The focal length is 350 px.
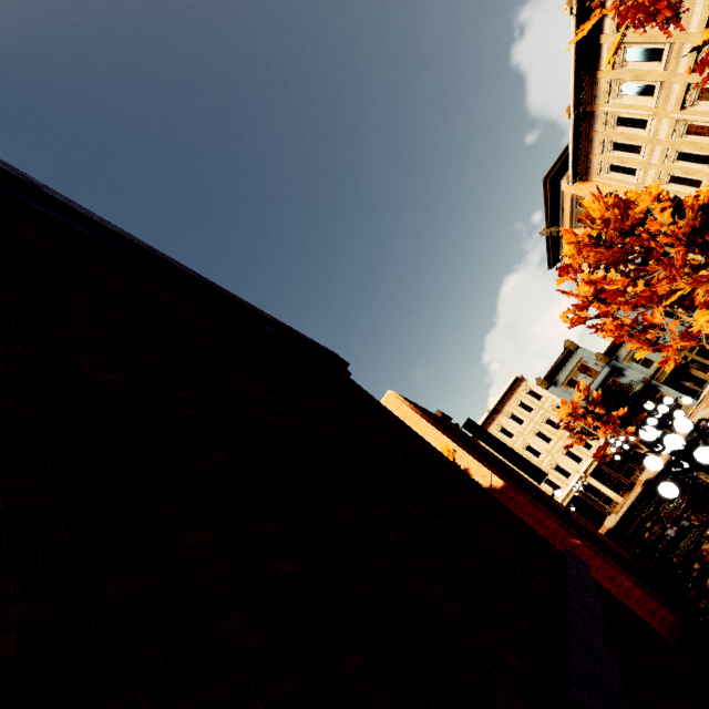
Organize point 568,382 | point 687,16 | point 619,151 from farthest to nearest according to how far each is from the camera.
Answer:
point 568,382 → point 619,151 → point 687,16

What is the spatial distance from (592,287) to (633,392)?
15.7 metres

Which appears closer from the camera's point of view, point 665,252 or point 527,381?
point 665,252

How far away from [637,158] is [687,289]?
8794 mm

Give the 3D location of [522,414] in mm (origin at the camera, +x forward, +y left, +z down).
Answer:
(37406, -17710, 6371)

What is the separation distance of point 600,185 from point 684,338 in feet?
34.5

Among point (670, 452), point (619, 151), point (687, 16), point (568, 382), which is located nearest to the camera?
point (670, 452)

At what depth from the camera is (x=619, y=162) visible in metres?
19.7

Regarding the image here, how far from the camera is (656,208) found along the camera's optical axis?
14328 mm

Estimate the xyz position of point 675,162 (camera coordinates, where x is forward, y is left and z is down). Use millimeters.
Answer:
(17922, -16214, -9717)

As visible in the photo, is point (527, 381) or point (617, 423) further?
point (527, 381)

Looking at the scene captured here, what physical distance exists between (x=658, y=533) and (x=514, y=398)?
867 inches

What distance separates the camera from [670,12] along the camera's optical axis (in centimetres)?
661

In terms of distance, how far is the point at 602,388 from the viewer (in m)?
34.3

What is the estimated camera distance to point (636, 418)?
1215 inches

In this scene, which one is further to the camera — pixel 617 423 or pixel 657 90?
pixel 617 423

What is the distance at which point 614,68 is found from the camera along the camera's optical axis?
629 inches

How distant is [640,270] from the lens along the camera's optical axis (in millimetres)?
15781

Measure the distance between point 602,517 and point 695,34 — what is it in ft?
115

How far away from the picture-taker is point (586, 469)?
109 feet

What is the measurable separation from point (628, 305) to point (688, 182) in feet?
24.3

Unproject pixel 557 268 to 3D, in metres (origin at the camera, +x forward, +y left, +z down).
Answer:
(16.06, -9.21, -3.89)

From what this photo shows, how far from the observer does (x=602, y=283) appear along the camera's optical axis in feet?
78.0
